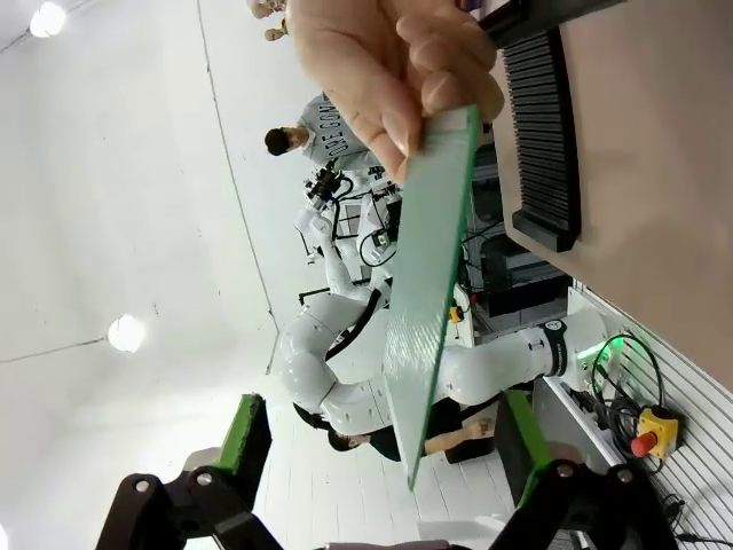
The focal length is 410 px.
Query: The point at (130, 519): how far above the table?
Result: It's 45.5cm up.
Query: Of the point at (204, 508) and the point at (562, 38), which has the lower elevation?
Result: It's the point at (562, 38).
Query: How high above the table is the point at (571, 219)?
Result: It's 1.7cm up.
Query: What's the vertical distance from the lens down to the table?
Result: The camera is at 38.6cm.
